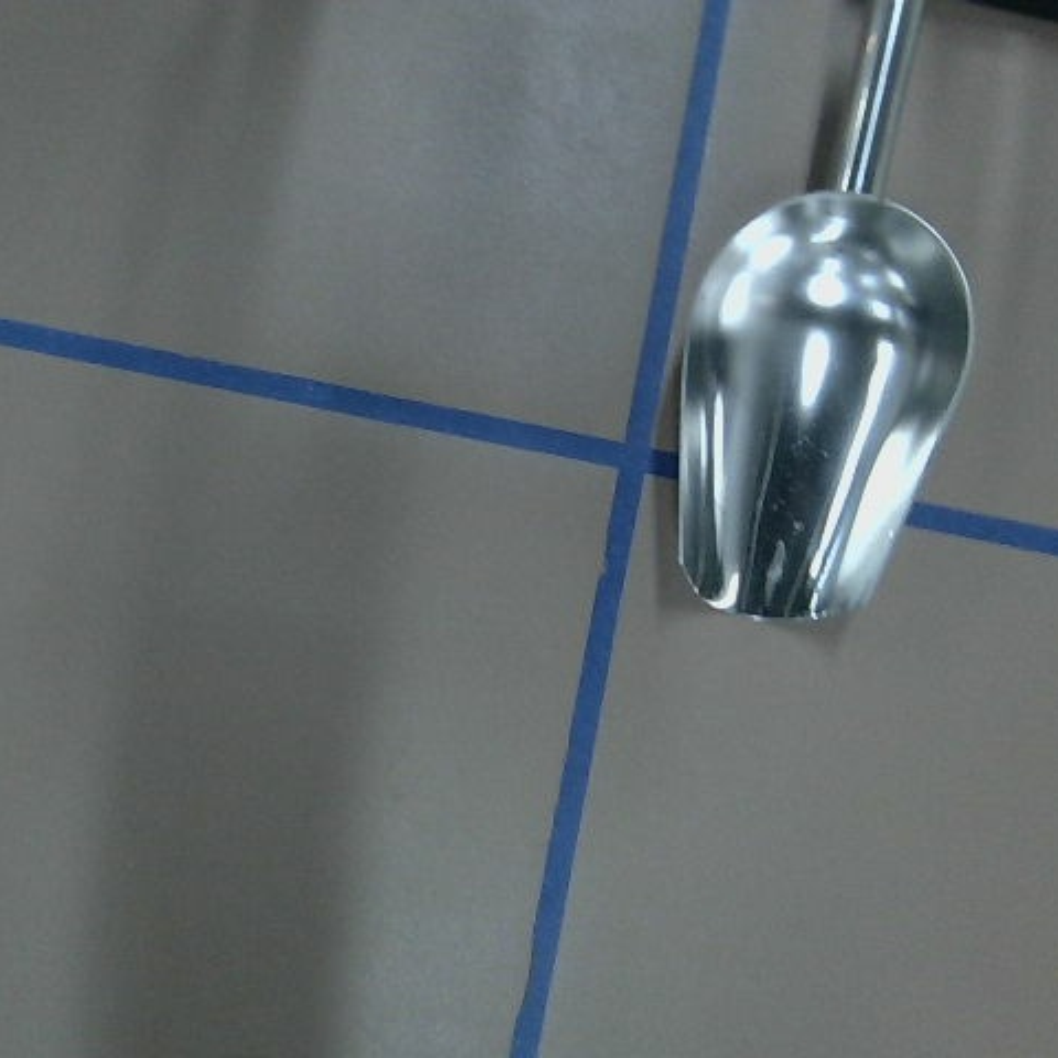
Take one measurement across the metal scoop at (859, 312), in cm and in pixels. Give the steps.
Physical size ≈ 8.9 cm
Opposite edges: (704, 284), (968, 333)
Size in the image = √((968 − 704)² + (333 − 284)²) = 269 px
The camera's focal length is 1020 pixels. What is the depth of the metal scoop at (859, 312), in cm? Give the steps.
Depth = focal length × physical size ÷ size in the image = 1020 × 8.9 ÷ 269 = 33.7 cm
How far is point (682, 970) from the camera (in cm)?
37.2
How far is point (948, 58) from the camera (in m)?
0.394
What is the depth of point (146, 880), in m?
0.367
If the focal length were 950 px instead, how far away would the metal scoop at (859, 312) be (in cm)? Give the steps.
Depth = focal length × physical size ÷ size in the image = 950 × 8.9 ÷ 269 = 31.4 cm
